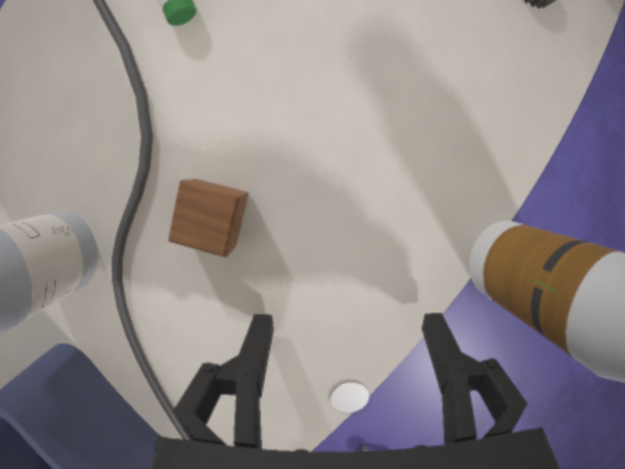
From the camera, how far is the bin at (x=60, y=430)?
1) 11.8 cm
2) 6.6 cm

1

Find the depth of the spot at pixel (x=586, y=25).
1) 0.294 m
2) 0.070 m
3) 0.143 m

3

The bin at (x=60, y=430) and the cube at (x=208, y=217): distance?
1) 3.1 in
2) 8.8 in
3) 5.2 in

3

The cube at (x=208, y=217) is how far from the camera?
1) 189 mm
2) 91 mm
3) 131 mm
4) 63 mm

3

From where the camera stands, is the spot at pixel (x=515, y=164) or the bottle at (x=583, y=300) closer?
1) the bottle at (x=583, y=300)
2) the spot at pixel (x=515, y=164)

1

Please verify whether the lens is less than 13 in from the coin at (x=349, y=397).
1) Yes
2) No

1

